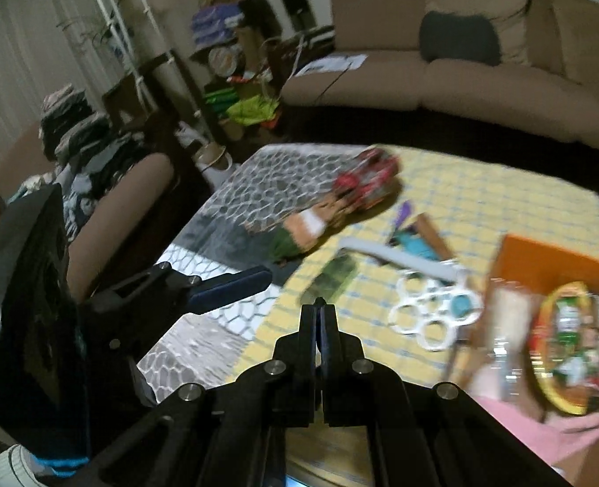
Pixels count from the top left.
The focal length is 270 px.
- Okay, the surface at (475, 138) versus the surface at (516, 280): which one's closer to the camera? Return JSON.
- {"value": "surface at (516, 280)"}
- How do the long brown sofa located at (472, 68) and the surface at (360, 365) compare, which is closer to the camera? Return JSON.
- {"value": "surface at (360, 365)"}
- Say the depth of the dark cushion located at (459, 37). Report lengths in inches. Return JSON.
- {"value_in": 30.7}
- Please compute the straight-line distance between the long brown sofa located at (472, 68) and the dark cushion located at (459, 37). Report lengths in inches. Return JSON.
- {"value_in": 8.3}
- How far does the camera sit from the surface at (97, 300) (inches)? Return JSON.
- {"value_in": 4.8}
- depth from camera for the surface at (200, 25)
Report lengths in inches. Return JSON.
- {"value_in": 54.2}
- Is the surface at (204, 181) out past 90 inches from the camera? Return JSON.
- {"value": false}
